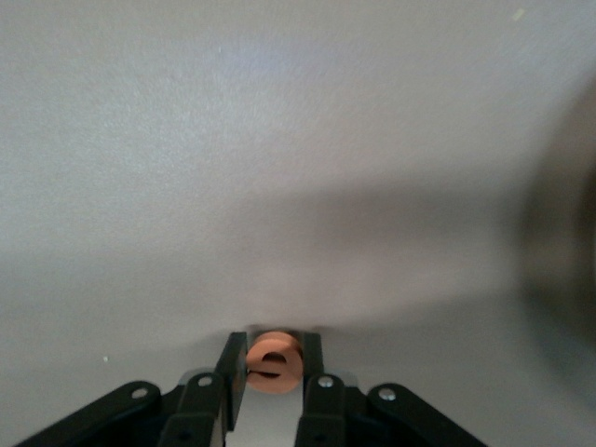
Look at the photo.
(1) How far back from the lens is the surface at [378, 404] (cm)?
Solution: 10.5 cm
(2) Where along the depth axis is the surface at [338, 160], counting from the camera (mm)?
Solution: 151 mm
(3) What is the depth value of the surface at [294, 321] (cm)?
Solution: 16.4 cm
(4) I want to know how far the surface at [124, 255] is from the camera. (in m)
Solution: 0.166 m
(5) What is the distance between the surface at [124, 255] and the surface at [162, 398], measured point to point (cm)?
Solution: 7.4 cm
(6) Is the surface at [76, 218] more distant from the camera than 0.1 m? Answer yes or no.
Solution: yes
